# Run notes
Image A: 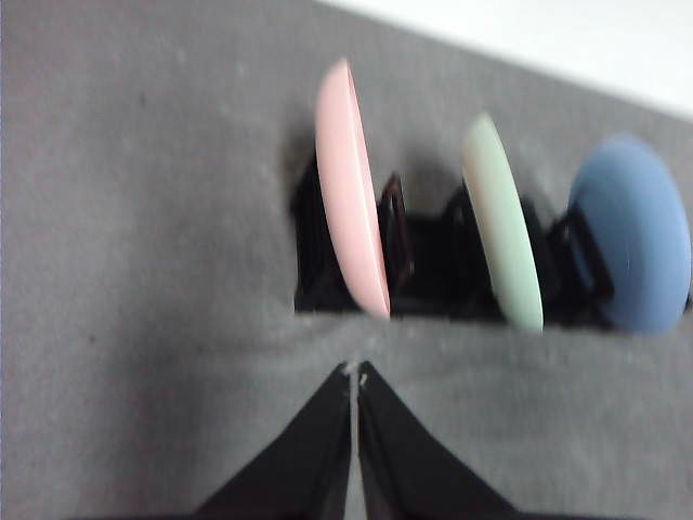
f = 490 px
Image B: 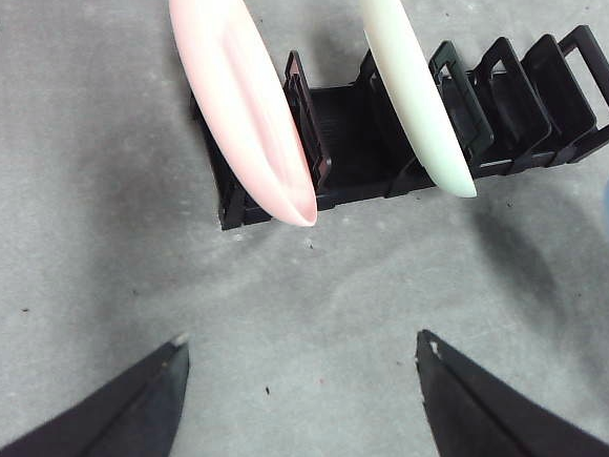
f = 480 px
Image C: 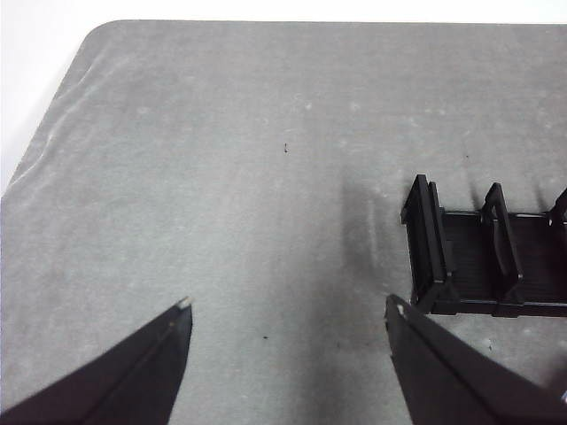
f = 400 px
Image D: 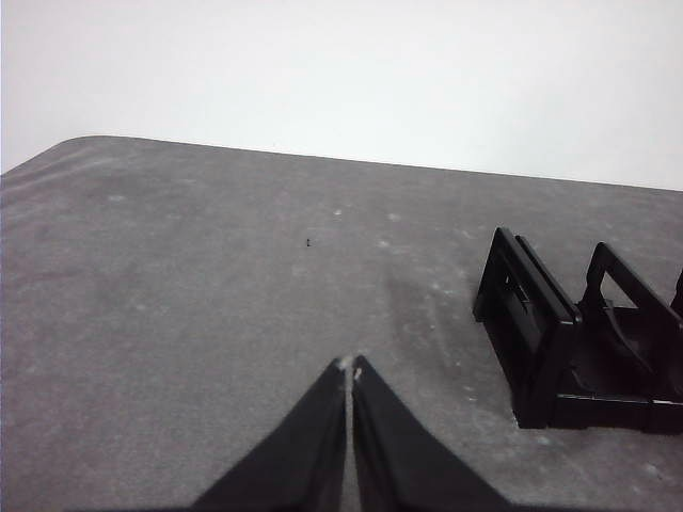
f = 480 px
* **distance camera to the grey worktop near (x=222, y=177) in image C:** 51 cm.
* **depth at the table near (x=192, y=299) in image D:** 37 cm.
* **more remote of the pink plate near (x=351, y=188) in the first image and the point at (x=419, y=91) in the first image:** The point at (x=419, y=91) in the first image.
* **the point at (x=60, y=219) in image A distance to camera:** 38 cm.
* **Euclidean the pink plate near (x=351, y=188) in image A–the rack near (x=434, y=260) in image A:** 22 cm.
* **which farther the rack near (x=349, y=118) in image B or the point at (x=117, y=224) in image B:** The rack near (x=349, y=118) in image B.
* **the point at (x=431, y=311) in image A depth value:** 46 cm.
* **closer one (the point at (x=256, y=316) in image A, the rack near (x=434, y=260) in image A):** The point at (x=256, y=316) in image A.
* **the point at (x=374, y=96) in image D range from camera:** 69 cm.
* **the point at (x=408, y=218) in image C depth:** 46 cm.
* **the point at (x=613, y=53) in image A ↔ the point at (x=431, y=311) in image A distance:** 64 cm.
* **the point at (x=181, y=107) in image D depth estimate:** 70 cm.
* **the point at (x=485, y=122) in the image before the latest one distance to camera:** 55 cm.
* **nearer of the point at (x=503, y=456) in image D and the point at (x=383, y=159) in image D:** The point at (x=503, y=456) in image D.
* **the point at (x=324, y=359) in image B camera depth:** 38 cm.
